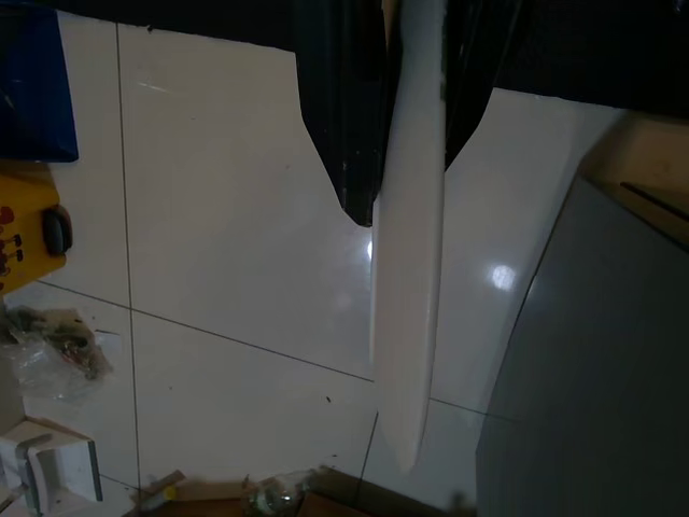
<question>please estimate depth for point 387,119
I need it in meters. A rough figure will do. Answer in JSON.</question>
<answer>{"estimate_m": 0.07}</answer>
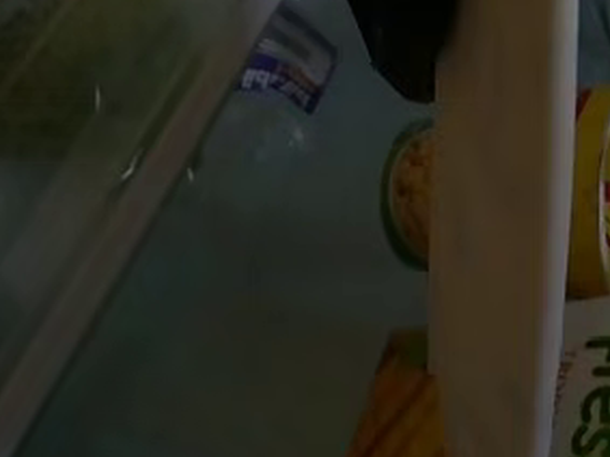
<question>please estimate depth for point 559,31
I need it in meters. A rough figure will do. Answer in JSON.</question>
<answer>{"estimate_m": 0.06}</answer>
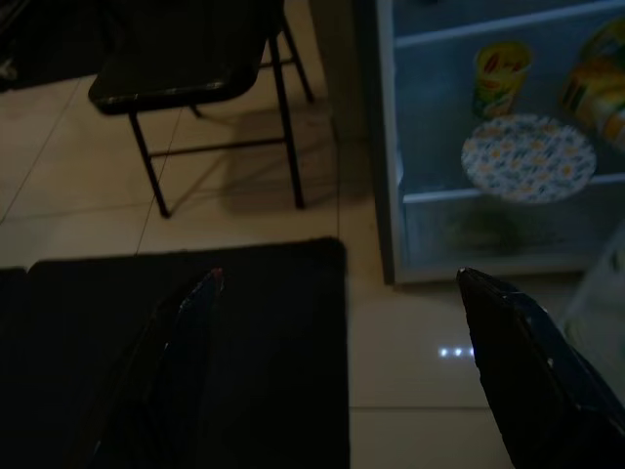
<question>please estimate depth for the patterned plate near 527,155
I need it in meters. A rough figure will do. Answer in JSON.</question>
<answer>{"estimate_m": 0.49}</answer>
